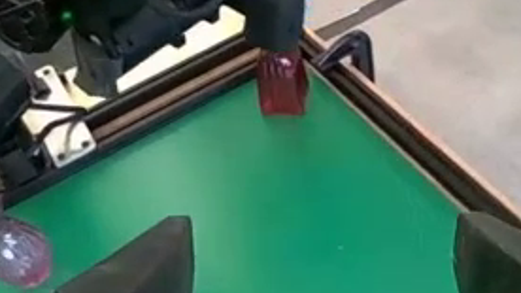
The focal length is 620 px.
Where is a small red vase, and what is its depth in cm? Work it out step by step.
Position in the image: (284, 84)
Endpoints: (257, 84), (308, 84)
Size in the image = 308 - 257 = 51 px
True size ≈ 5.8 cm
Depth = focal length * true size / size in the image = 620 * 5.8 / 51 = 70.5 cm
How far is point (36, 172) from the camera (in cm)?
69.8
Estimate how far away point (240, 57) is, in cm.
78.0
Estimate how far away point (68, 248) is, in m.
0.64
